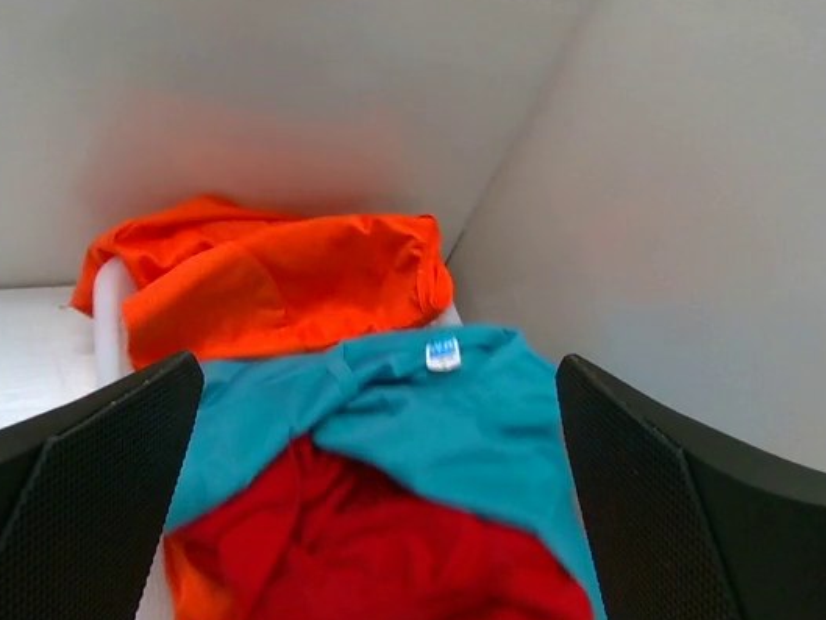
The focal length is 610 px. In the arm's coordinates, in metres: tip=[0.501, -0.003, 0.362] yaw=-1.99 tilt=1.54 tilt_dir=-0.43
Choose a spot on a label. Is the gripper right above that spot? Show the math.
Label: at (441, 352)
Going straight down, the gripper lands at: (264, 590)
Error right in the picture ~ 0.103 m
Error up in the picture ~ 0.163 m
Picture right, in the arm's axes = (cos(yaw), sin(yaw)) = (cos(-1.99), sin(-1.99)) = (-0.407, -0.913)
Picture up, in the arm's axes = (-sin(yaw), cos(yaw)) = (0.913, -0.407)
Move = error right * picture right + error up * picture up = 0.103 * (-0.407, -0.913) + 0.163 * (0.913, -0.407) = (0.107, -0.160) m
Goal = tip + move = (0.501, -0.003) + (0.107, -0.160) = (0.608, -0.163) m
Distance to move = sqrt(0.107**2 + (-0.160)**2) = 0.192 m
Lined up (within 0.02 m)? 0.192 >= 0.02, so no
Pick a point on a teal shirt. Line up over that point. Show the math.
Teal shirt: at (469, 436)
Going straight down, the gripper lands at: (264, 590)
Error right in the picture ~ 0.115 m
Error up in the picture ~ 0.093 m
Picture right, in the arm's axes = (cos(yaw), sin(yaw)) = (cos(-1.99), sin(-1.99)) = (-0.407, -0.913)
Picture up, in the arm's axes = (-sin(yaw), cos(yaw)) = (0.913, -0.407)
Move = error right * picture right + error up * picture up = 0.115 * (-0.407, -0.913) + 0.093 * (0.913, -0.407) = (0.038, -0.143) m
Goal = tip + move = (0.501, -0.003) + (0.038, -0.143) = (0.539, -0.146) m
Distance to move = sqrt(0.038**2 + (-0.143)**2) = 0.148 m
Lined up before moving (within 0.02 m)? 0.148 >= 0.02, so no
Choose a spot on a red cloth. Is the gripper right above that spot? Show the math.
Red cloth: at (344, 569)
Going straight down, the gripper lands at: (264, 590)
Error right in the picture ~ 0.045 m
Error up in the picture ~ 0.014 m
Picture right, in the arm's axes = (cos(yaw), sin(yaw)) = (cos(-1.99), sin(-1.99)) = (-0.407, -0.913)
Picture up, in the arm's axes = (-sin(yaw), cos(yaw)) = (0.913, -0.407)
Move = error right * picture right + error up * picture up = 0.045 * (-0.407, -0.913) + 0.014 * (0.913, -0.407) = (-0.006, -0.047) m
Goal = tip + move = (0.501, -0.003) + (-0.006, -0.047) = (0.495, -0.050) m
Distance to move = sqrt((-0.006)**2 + (-0.047)**2) = 0.047 m
Lined up (within 0.02 m)? 0.047 >= 0.02, so no
